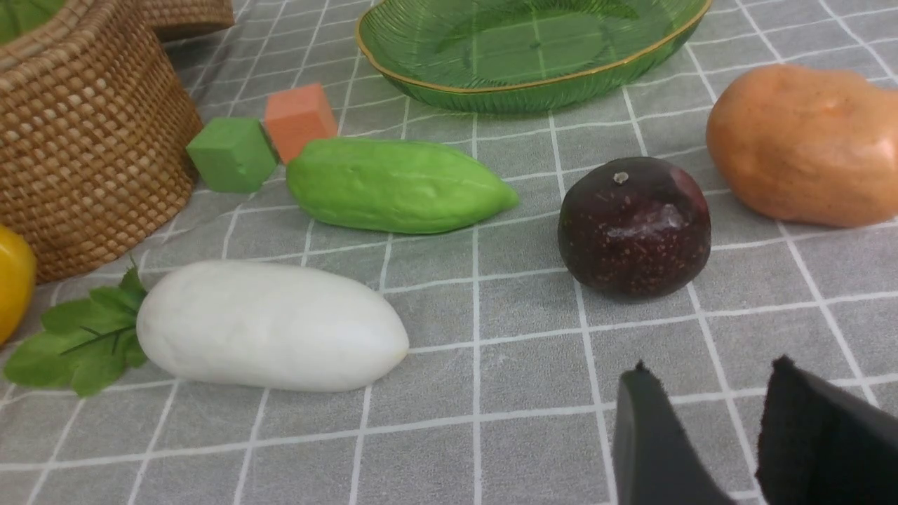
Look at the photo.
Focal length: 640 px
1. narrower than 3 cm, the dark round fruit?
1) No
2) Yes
1) No
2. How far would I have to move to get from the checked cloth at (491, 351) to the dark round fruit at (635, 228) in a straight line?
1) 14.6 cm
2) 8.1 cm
2) 8.1 cm
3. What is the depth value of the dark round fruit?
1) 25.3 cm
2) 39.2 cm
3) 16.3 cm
1) 25.3 cm
